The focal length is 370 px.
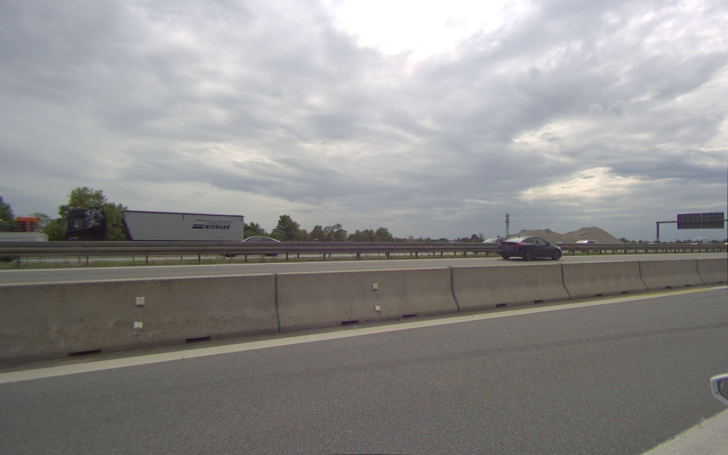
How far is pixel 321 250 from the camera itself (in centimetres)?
1942

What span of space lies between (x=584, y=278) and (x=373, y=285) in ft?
20.6

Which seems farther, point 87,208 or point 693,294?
point 87,208

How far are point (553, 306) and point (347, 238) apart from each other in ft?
52.4

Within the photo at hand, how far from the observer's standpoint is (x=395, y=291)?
6.72m

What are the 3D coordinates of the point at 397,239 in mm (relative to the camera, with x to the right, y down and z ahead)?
(2017, 594, 24669)

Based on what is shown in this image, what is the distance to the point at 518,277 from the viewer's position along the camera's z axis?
27.4ft

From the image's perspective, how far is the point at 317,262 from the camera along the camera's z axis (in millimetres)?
16331

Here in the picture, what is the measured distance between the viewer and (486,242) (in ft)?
68.3

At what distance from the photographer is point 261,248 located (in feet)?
57.8

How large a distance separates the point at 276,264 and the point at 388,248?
7697mm

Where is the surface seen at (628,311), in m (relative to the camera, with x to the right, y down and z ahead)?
(5.12, 1.53, 7.31)

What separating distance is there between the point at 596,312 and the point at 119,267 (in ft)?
47.1

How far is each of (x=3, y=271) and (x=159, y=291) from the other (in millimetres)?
10790

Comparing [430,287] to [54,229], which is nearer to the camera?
[430,287]

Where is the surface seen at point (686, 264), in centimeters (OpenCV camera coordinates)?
(1053, 108, 1230)

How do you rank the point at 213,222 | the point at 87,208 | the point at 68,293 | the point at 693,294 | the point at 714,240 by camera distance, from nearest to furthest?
1. the point at 68,293
2. the point at 693,294
3. the point at 213,222
4. the point at 714,240
5. the point at 87,208

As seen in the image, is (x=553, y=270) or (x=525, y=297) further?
(x=553, y=270)

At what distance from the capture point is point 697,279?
40.3ft

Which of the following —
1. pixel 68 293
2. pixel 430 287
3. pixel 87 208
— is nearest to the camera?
pixel 68 293

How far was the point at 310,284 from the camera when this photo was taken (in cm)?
597

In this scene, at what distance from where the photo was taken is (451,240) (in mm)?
23902

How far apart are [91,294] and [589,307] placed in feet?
27.6
